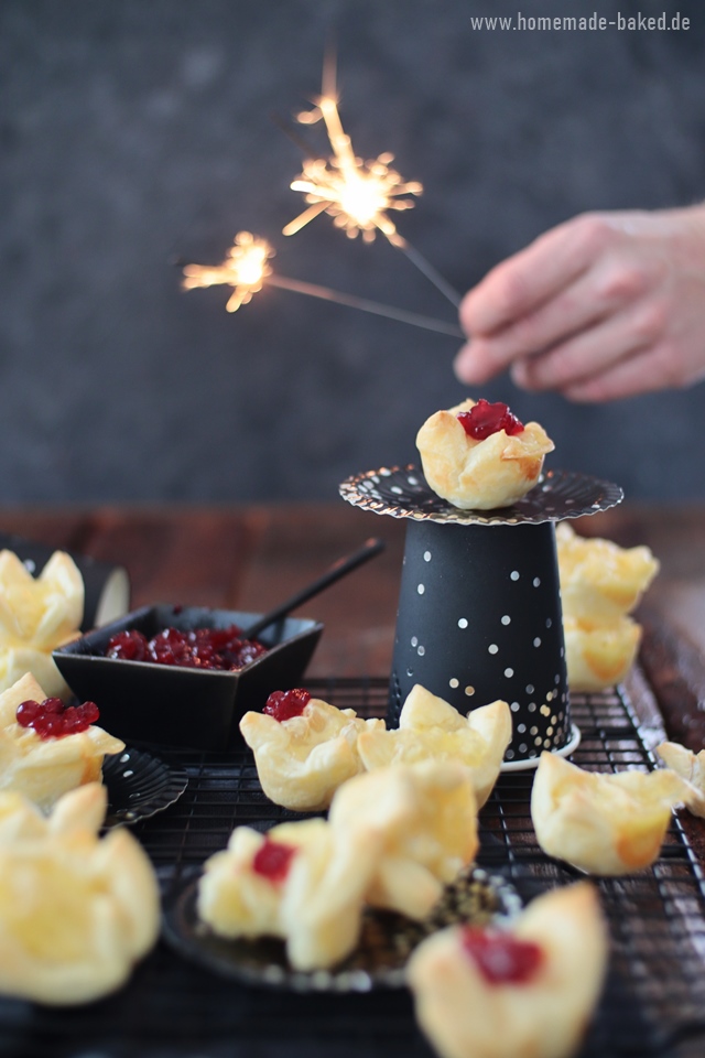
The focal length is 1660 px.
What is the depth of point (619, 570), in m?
0.751
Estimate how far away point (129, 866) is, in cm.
48.4
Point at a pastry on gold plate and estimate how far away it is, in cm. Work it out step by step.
Position in the image: (411, 829)
Edges: (407, 764), (419, 918)
Size in the image = √((419 − 407)² + (918 − 764)²) = 154 px
Real size ≈ 4.8 cm
Depth = focal length × real size ÷ size in the image = 1660 × 4.8 ÷ 154 = 51.7 cm
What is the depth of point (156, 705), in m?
0.668
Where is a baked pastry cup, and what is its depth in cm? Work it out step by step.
Position in the image: (292, 889)
Edges: (199, 892), (367, 887)
Size in the image = √((367 − 199)² + (892 − 887)²) = 168 px
Real size ≈ 4.9 cm
Depth = focal length × real size ÷ size in the image = 1660 × 4.9 ÷ 168 = 48.4 cm
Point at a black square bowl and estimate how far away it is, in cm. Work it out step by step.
Position in the image: (184, 689)
Edges: (72, 689), (307, 662)
Size in the image = √((307 − 72)² + (689 − 662)²) = 237 px
Real size ≈ 9.6 cm
Depth = focal length × real size ÷ size in the image = 1660 × 9.6 ÷ 237 = 67.2 cm
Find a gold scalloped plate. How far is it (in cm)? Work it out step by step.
Position in the image: (360, 963)
Edges: (172, 947), (519, 910)
Size in the image = √((519 − 172)² + (947 − 910)²) = 349 px
Real size ≈ 10.3 cm
Depth = focal length × real size ÷ size in the image = 1660 × 10.3 ÷ 349 = 49.0 cm
